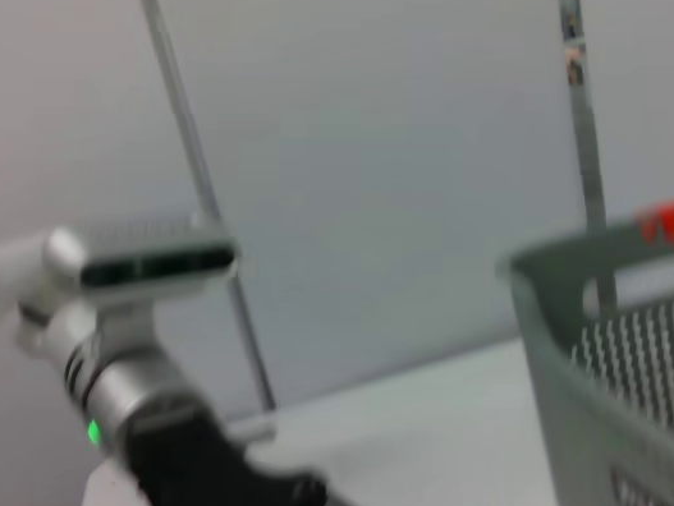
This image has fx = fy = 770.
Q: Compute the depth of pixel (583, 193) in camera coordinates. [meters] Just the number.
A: 0.802
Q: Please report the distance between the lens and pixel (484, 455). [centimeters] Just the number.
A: 60.4
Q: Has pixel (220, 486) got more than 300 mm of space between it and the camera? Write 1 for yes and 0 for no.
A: 1
